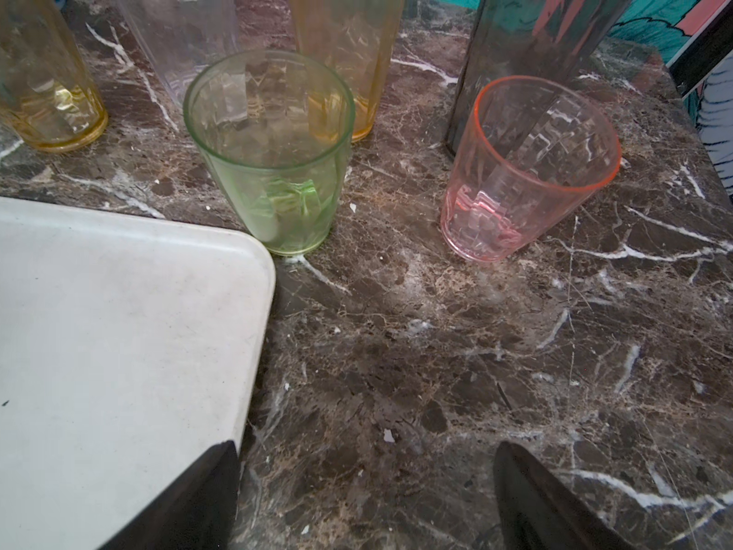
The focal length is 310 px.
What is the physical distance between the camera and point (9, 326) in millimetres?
180

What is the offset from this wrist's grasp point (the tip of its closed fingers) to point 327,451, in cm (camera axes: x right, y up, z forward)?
(-2.0, -4.1, 8.1)

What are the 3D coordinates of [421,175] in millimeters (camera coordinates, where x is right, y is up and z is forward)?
(48, 81, 274)

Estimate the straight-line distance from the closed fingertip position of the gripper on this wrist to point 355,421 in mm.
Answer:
94

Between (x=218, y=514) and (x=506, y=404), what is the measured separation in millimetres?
175

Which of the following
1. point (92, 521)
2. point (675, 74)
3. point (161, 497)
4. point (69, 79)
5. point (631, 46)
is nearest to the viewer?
point (161, 497)

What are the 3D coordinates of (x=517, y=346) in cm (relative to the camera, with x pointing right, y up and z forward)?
(10.5, -4.7, 21.5)

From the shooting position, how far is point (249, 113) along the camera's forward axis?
0.624ft

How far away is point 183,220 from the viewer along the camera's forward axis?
22.7 cm

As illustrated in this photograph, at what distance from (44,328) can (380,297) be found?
20.6 cm

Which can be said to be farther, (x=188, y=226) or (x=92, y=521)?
(x=188, y=226)

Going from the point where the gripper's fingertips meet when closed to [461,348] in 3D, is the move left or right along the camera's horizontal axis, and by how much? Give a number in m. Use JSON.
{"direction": "right", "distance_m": 0.066}

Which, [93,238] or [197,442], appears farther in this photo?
[93,238]

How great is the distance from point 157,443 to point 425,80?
0.368m

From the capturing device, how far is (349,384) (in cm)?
19.1

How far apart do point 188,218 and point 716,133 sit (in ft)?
2.020

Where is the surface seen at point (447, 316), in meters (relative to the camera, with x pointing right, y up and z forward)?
(0.057, -0.028, 0.218)

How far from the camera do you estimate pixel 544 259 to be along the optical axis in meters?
0.250

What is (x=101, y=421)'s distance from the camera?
0.539 ft

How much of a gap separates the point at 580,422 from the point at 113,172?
372 millimetres

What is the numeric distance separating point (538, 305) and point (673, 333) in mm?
106

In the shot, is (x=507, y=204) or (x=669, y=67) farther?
(x=669, y=67)

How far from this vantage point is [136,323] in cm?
18.9

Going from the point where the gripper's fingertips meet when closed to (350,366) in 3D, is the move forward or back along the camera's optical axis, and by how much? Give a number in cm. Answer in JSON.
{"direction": "forward", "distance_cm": 10.3}

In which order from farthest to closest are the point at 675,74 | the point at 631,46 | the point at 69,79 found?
the point at 675,74 → the point at 631,46 → the point at 69,79

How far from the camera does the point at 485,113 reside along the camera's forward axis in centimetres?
19.3

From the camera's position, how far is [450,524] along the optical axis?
0.544 feet
